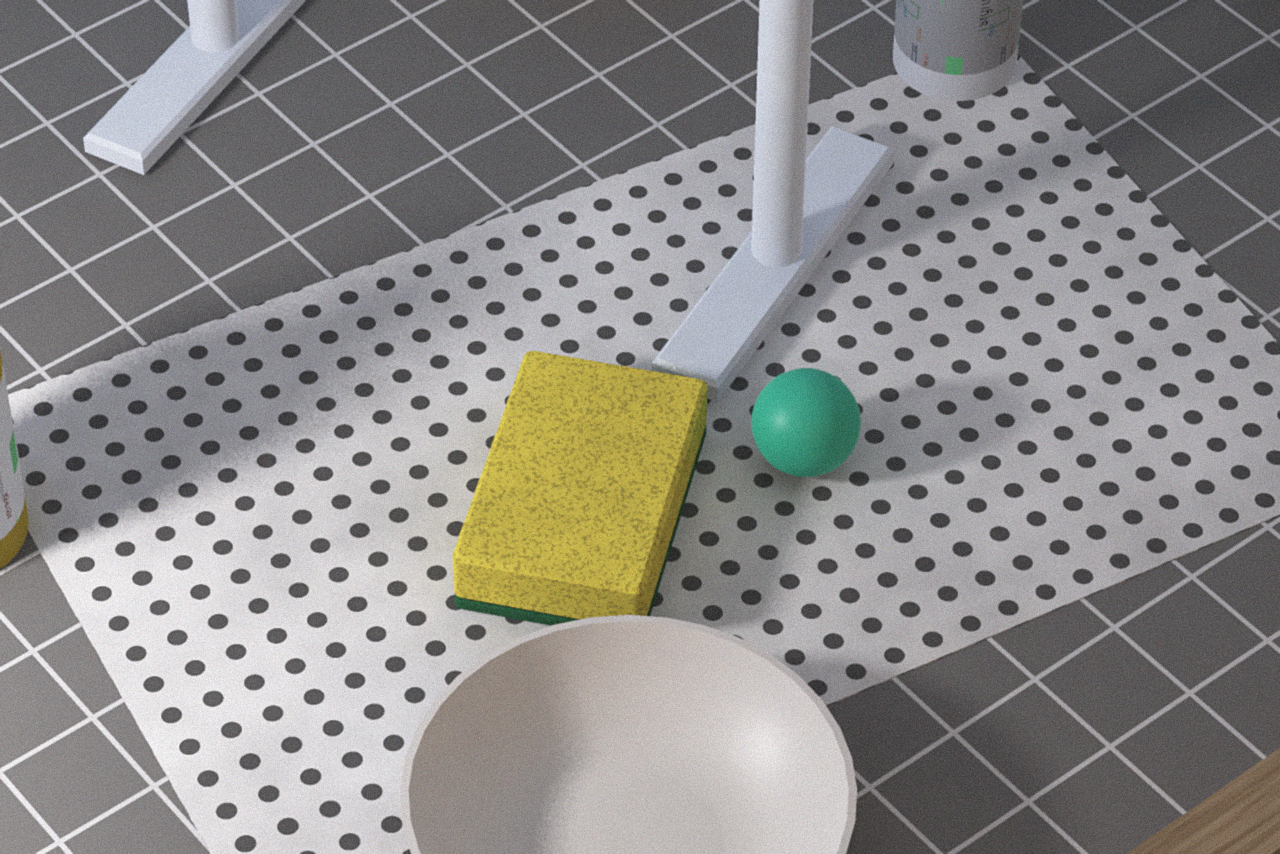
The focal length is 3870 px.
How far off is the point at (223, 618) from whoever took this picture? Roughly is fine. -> about 5 ft
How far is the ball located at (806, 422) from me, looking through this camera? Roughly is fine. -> about 5 ft
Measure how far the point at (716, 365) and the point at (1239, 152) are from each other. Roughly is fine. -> about 1 ft
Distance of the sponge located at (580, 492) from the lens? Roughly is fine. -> about 5 ft
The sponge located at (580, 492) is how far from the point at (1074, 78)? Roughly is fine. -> about 1 ft
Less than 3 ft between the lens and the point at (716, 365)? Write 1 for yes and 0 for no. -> 0
